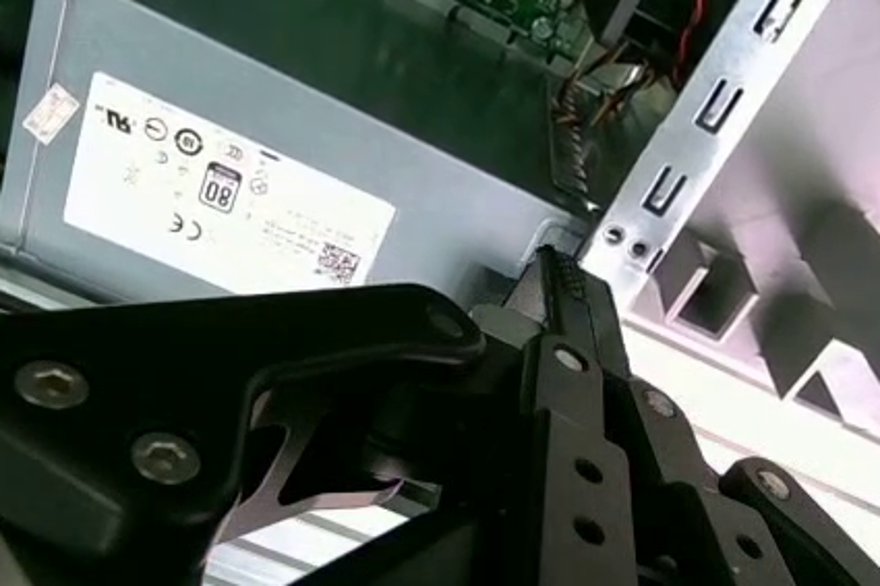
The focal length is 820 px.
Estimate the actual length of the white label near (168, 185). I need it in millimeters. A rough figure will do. 77
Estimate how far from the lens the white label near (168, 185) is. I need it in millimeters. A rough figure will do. 205
